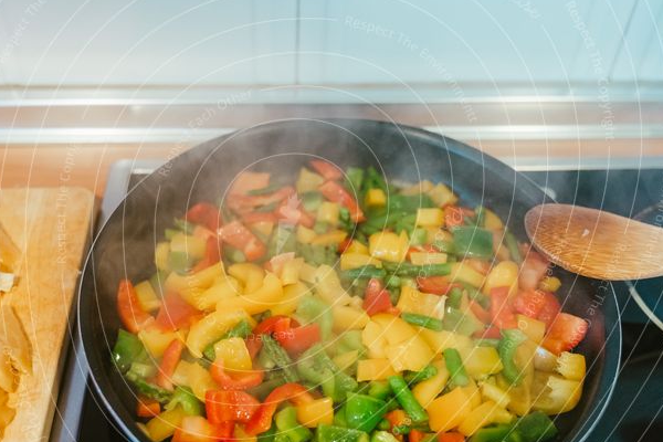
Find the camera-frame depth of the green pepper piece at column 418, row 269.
592 mm.
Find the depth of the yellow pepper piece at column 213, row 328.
552 mm.
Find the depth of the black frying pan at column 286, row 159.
634 mm.
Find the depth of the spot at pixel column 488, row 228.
607 mm.
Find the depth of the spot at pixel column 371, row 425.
518 mm.
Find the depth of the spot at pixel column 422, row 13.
657 mm.
